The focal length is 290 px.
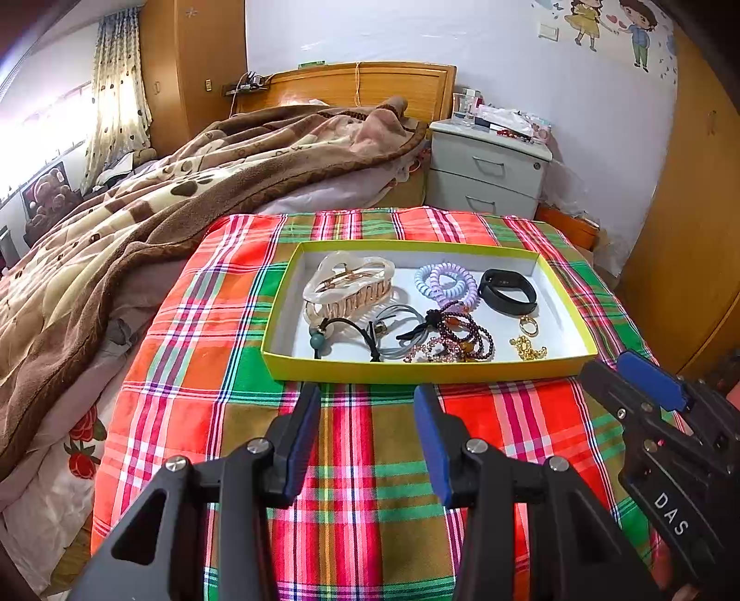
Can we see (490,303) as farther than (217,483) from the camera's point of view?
Yes

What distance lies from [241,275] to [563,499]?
332mm

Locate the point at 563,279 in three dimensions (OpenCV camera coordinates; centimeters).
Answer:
(25.4, -5.0, 30.0)

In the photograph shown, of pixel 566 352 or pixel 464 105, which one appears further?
pixel 464 105

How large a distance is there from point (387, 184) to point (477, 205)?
1.089 feet

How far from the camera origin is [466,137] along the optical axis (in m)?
0.713

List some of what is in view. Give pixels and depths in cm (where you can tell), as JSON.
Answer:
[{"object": "brown blanket", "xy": [138, 208], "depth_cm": 55.4}, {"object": "black band", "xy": [508, 291]}, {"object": "plaid cloth", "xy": [351, 462], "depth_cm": 16.9}, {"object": "wooden wardrobe", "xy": [694, 231]}, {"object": "yellow-green tray", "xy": [416, 370], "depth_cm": 18.9}, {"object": "grey nightstand", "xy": [490, 170], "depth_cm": 75.1}]

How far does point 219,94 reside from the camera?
4.109 feet

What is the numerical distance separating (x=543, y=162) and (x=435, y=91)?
626 millimetres

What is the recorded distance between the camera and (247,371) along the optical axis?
0.215 meters

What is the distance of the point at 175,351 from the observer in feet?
0.739

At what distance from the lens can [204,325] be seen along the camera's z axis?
24.9cm

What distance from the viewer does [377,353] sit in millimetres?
216

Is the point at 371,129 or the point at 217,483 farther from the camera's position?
the point at 371,129

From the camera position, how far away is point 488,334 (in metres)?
0.229

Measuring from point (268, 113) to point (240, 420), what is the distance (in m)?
1.400

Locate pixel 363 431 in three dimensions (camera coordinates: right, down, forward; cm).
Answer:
(-0.2, 7.7, 18.4)

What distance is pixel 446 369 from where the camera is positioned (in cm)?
19.0
